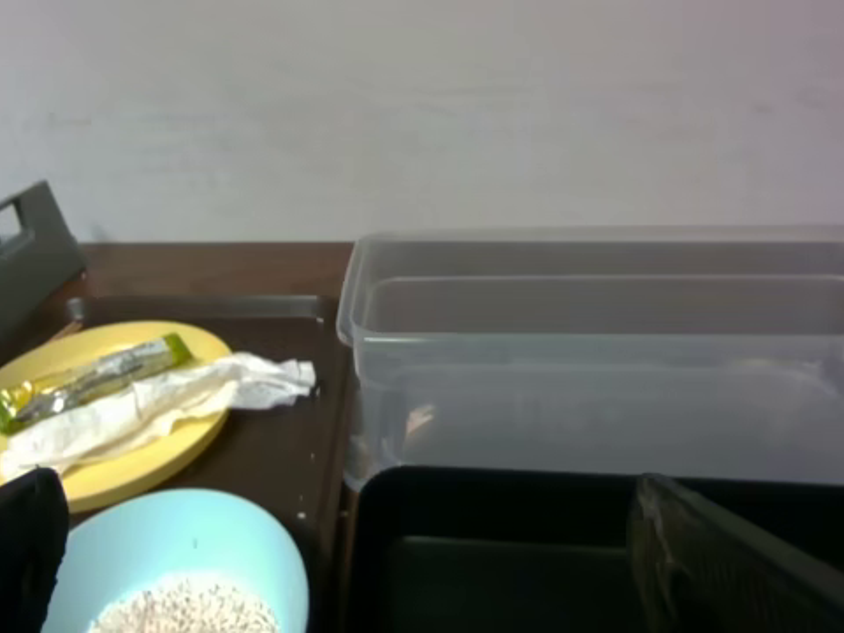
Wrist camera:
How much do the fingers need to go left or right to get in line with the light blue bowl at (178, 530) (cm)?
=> Left 8 centimeters
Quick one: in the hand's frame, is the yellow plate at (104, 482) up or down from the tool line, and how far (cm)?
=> Down 16 centimeters
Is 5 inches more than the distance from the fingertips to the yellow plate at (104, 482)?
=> Nope
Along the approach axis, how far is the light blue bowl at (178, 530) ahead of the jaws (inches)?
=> 5 inches
